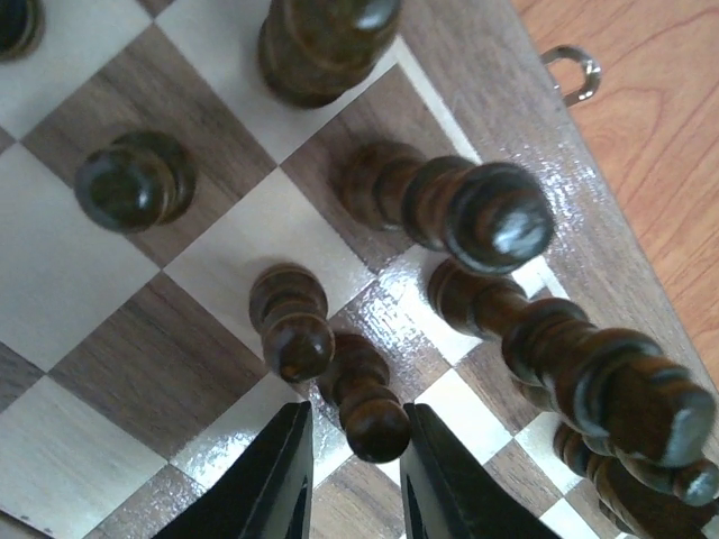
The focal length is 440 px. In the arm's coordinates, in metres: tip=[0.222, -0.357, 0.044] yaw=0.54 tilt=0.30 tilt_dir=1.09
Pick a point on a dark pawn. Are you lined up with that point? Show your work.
Dark pawn: pixel (373, 418)
Going straight down, the gripper lands at: (351, 412)
Offset right in the image: about -0.002 m
Offset up in the image: about 0.014 m
Image right, in the arm's axes = (cos(yaw), sin(yaw)) = (cos(0.54), sin(0.54)) = (0.858, 0.514)
Image up, in the arm's axes = (-sin(yaw), cos(yaw)) = (-0.514, 0.858)
Move = offset right * image right + offset up * image up = -0.002 * (0.858, 0.514) + 0.014 * (-0.514, 0.858) = (-0.009, 0.011) m
New position = tip + move = (0.222, -0.357) + (-0.009, 0.011) = (0.213, -0.346) m
Distance to move = sqrt((-0.009)^2 + 0.011^2) = 0.014 m
Lined up (within 0.02 m)? 0.014 < 0.02, so yes
